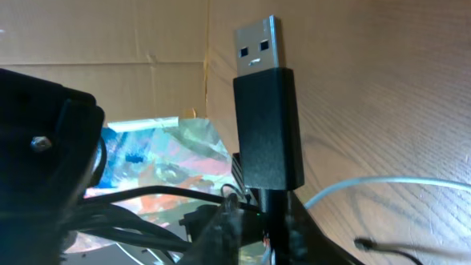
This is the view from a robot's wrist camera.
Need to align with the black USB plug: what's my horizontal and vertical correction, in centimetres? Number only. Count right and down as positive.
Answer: (0.4, -4.6)
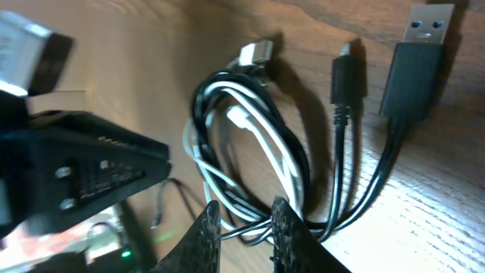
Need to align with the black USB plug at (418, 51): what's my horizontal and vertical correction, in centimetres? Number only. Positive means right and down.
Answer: (6.3, -6.2)
